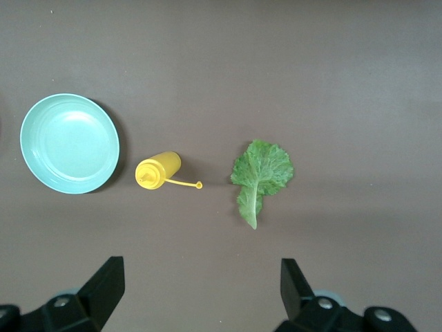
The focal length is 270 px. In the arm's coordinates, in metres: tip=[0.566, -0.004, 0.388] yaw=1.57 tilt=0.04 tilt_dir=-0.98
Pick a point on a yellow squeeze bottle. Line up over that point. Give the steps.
Yellow squeeze bottle: at (158, 170)
Spot straight below the gripper: (222, 169)
Offset right in the image ≈ -0.092 m
Offset up in the image ≈ 0.023 m
Image right, in the arm's axes = (cos(yaw), sin(yaw)) = (cos(1.57), sin(1.57)) = (0.001, 1.000)
Image up, in the arm's axes = (-sin(yaw), cos(yaw)) = (-1.000, 0.001)
Move = offset right * image right + offset up * image up = -0.092 * (0.001, 1.000) + 0.023 * (-1.000, 0.001) = (-0.023, -0.092) m
Target = tip + move = (0.566, -0.004) + (-0.023, -0.092) = (0.543, -0.096) m
Distance to move = sqrt((-0.023)^2 + (-0.092)^2) = 0.095 m
Lined up before the move (within 0.02 m)? 0.095 >= 0.02, so no
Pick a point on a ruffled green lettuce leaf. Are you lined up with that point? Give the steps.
Ruffled green lettuce leaf: at (260, 173)
Spot straight below the gripper: (222, 169)
Offset right in the image ≈ 0.076 m
Offset up in the image ≈ -0.004 m
Image right, in the arm's axes = (cos(yaw), sin(yaw)) = (cos(1.57), sin(1.57)) = (0.001, 1.000)
Image up, in the arm's axes = (-sin(yaw), cos(yaw)) = (-1.000, 0.001)
Move = offset right * image right + offset up * image up = 0.076 * (0.001, 1.000) + (-0.004) * (-1.000, 0.001) = (0.004, 0.076) m
Target = tip + move = (0.566, -0.004) + (0.004, 0.076) = (0.570, 0.072) m
Distance to move = sqrt(0.004^2 + 0.076^2) = 0.076 m
Lined up (within 0.02 m)? 0.076 >= 0.02, so no
